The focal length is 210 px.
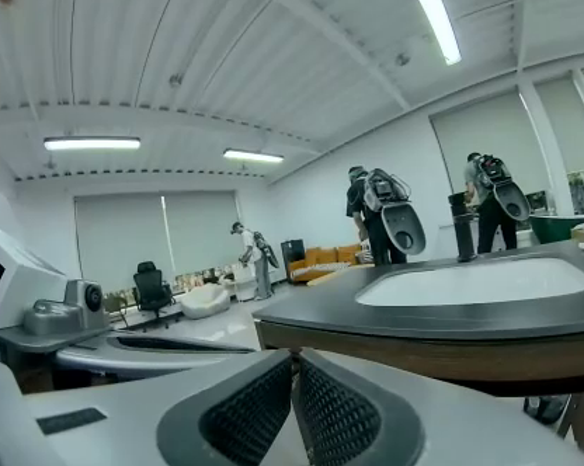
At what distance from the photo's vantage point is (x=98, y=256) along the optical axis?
306.1 centimetres

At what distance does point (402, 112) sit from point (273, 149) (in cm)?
249.2

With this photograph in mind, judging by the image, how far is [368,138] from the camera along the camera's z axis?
12.372ft

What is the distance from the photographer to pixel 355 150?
3.974 metres

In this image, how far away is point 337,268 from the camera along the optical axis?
12.420 ft

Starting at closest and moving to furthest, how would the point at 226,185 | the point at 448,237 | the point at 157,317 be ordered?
the point at 448,237 → the point at 157,317 → the point at 226,185

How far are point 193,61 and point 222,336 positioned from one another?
312.0cm

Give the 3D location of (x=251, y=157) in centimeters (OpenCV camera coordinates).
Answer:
(-67.4, -127.3, 347.2)

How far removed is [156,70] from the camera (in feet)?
5.461

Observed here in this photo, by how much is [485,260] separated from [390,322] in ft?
1.312

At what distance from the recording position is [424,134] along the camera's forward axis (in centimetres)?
309.5

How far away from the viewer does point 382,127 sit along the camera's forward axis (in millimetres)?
3552

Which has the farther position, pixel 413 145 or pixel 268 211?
pixel 268 211

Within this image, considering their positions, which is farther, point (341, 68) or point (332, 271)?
point (332, 271)

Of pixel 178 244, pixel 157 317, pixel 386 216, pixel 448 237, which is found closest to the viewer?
pixel 386 216

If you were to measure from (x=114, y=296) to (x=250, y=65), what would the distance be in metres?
3.992

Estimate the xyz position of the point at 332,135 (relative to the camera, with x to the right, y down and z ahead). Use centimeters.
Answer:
(79.1, -195.7, 402.4)

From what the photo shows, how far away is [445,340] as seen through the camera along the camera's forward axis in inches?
7.46

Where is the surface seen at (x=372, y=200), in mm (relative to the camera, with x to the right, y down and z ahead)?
(661, -275, 1673)

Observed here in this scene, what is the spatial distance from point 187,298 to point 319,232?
9.987ft

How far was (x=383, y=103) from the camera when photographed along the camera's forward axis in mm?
3079

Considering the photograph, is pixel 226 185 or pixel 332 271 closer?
pixel 332 271

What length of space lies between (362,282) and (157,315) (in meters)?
3.826
